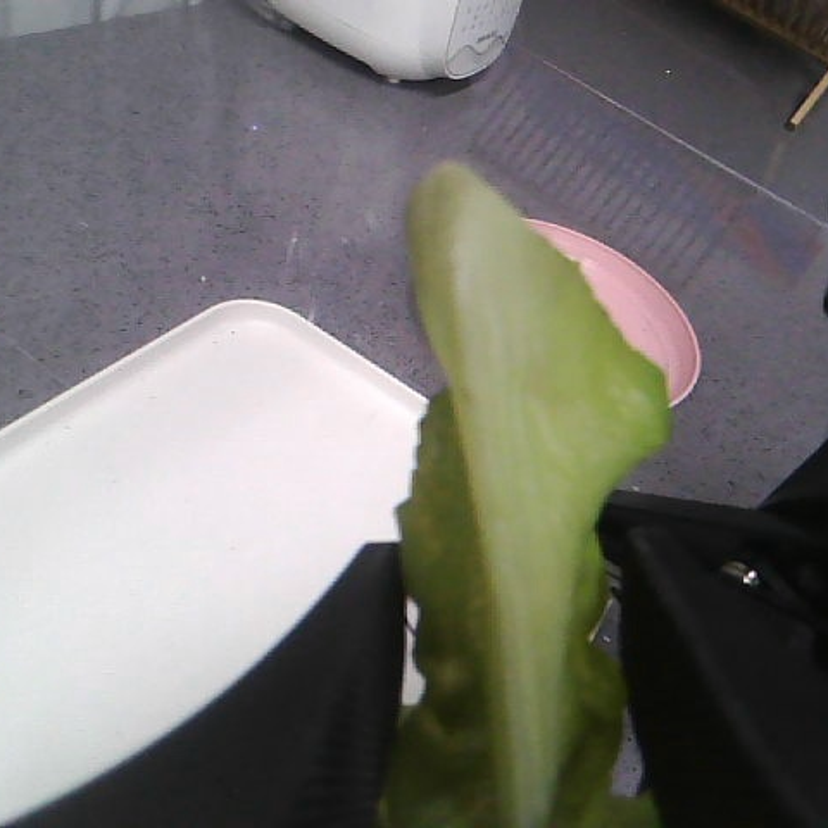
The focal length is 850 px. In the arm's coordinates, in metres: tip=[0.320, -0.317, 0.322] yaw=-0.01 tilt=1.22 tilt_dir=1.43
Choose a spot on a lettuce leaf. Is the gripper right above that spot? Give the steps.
Lettuce leaf: at (511, 483)
Where the gripper would land: (508, 594)
Offset right in the image ≈ -0.009 m
Offset up in the image ≈ -0.001 m
Image right, in the arm's axes = (cos(yaw), sin(yaw)) = (cos(-0.01), sin(-0.01)) = (1.000, -0.010)
Image up, in the arm's axes = (-sin(yaw), cos(yaw)) = (0.010, 1.000)
Move = offset right × image right + offset up × image up = -0.009 × (1.000, -0.010) + (-0.001) × (0.010, 1.000) = (-0.009, -0.001) m
Target = tip + move = (0.320, -0.317) + (-0.009, -0.001) = (0.311, -0.318) m
Distance to move = √((-0.009)² + (-0.001)²) = 0.009 m
Lined up (within 0.02 m)? 0.009 < 0.02, so yes
